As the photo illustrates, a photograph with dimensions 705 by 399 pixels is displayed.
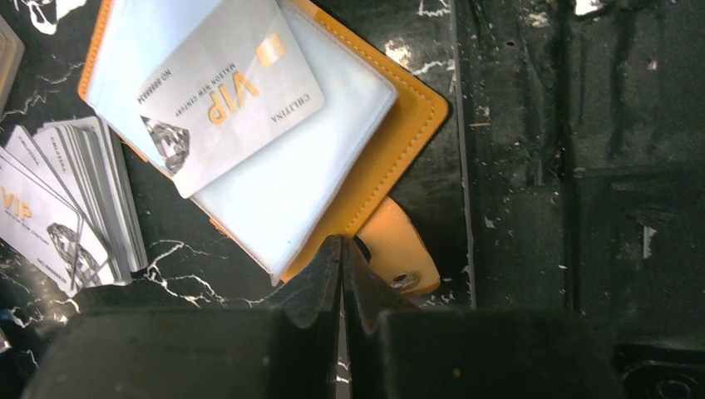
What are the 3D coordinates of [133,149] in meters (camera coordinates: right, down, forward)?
(-0.107, -0.027, 0.180)

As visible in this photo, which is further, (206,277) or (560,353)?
(206,277)

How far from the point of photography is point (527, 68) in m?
0.120

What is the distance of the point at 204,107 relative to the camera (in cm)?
14.5

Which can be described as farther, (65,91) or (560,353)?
(65,91)

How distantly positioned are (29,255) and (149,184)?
9.5 centimetres

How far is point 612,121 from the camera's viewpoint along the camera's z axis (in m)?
0.112

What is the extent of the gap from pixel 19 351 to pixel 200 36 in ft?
1.015

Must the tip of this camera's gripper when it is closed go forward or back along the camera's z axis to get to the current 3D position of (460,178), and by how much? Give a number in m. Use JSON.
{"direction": "back", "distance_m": 0.020}

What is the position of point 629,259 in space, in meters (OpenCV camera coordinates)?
(0.095, 0.019, 0.119)

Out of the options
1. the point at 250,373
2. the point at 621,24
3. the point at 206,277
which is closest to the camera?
the point at 250,373

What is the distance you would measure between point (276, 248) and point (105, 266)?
0.108 m

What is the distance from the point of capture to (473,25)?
0.121 metres

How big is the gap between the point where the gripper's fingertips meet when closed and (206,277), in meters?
0.084

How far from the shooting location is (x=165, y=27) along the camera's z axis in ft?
0.476

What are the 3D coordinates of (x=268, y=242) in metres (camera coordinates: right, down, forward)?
(-0.032, 0.017, 0.151)

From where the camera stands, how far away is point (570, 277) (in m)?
0.130

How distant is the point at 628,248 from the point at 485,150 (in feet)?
0.187

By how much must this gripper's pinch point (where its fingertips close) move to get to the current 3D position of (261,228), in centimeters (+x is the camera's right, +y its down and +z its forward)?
(-3.3, -0.7, 0.1)

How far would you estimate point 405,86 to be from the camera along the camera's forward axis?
0.124 metres

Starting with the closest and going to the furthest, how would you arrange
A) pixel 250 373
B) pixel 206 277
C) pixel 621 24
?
pixel 250 373
pixel 621 24
pixel 206 277

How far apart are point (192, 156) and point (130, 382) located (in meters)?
0.137

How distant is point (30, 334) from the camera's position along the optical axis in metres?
0.275

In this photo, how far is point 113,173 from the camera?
0.624 ft

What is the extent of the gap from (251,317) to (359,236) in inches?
4.26

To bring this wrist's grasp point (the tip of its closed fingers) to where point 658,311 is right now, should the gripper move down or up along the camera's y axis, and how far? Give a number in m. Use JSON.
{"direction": "down", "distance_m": 0.019}
